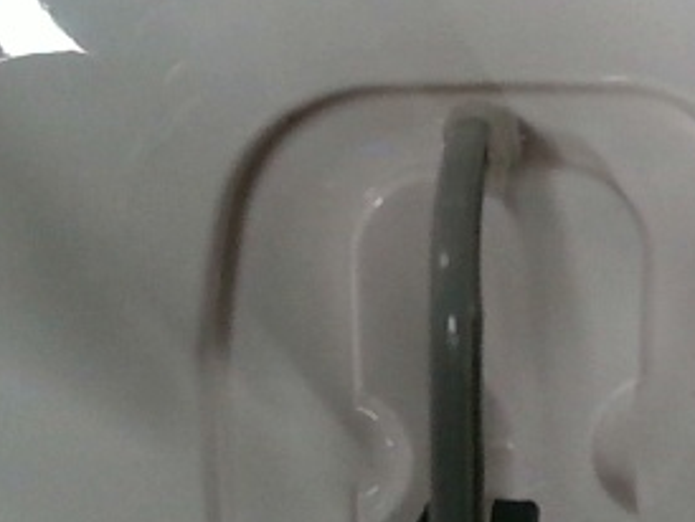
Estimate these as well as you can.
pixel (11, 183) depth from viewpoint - 18.2 centimetres
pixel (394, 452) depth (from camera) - 17.7 centimetres
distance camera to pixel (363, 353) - 17.6 centimetres
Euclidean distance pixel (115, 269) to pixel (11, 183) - 2.3 centimetres
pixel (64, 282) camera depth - 18.6 centimetres
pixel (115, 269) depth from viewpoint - 18.3 centimetres
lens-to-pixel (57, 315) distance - 18.8 centimetres
